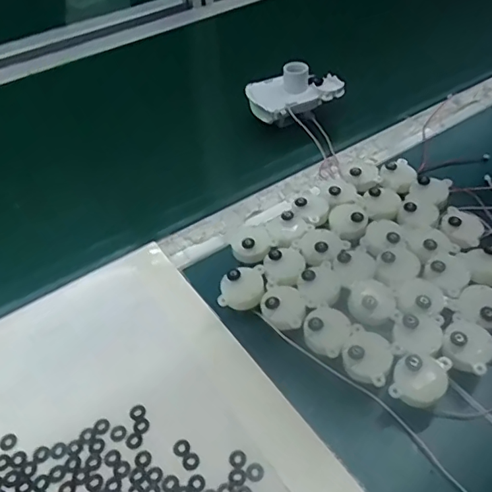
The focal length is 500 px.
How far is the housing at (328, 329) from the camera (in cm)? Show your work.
Endpoints: (339, 310), (313, 352)
Physical span ≈ 3.5 cm
Span in the image = √((339 - 313)² + (352 - 310)²) = 49 px
Distance = focal length × physical span / span in the image = 500 × 3.5 / 49 = 35.7 cm
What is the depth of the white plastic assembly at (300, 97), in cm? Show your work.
Endpoints: (256, 117), (335, 75)
Physical span ≈ 10.0 cm
Span in the image = √((335 - 256)² + (117 - 75)²) = 89 px
Distance = focal length × physical span / span in the image = 500 × 10.0 / 89 = 56.2 cm
